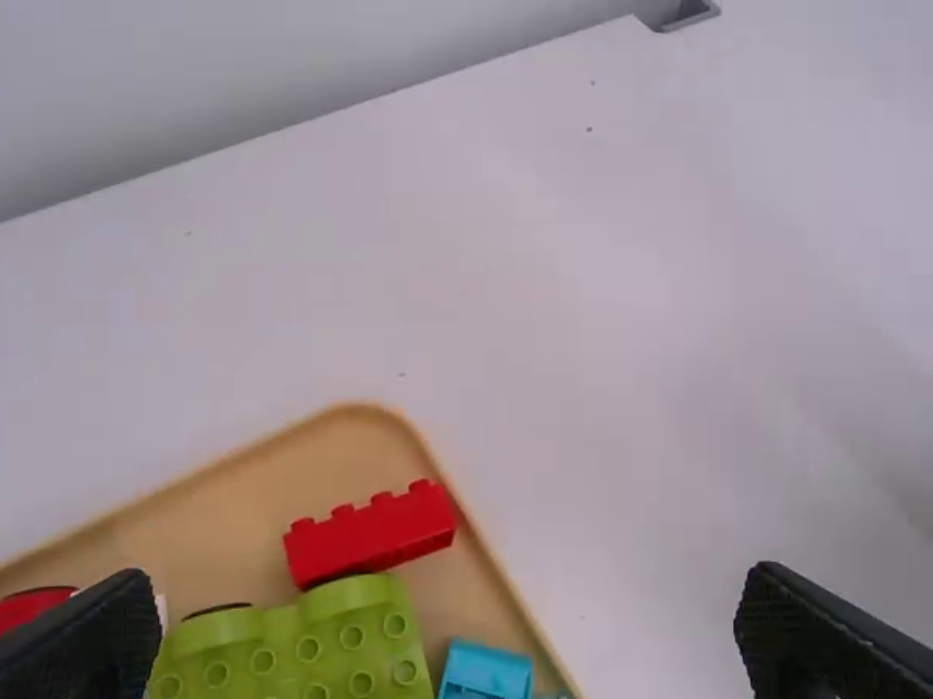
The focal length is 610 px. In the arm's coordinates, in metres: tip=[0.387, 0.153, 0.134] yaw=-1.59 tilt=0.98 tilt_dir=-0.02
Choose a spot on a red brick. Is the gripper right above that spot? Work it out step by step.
Red brick: at (372, 534)
Where the gripper would land: (452, 676)
Error right in the picture ≈ -0.030 m
Error up in the picture ≈ 0.048 m
Picture right, in the arm's axes = (cos(yaw), sin(yaw)) = (cos(-1.59), sin(-1.59)) = (-0.019, -1.000)
Picture up, in the arm's axes = (-sin(yaw), cos(yaw)) = (1.000, -0.019)
Move = error right · picture right + error up · picture up = -0.030 · (-0.019, -1.000) + 0.048 · (1.000, -0.019) = (0.049, 0.029) m
Target = tip + move = (0.387, 0.153) + (0.049, 0.029) = (0.436, 0.182) m
Length of the move = √(0.049² + 0.029²) = 0.057 m
Lined up (within 0.02 m)? 0.057 ≥ 0.02, so no
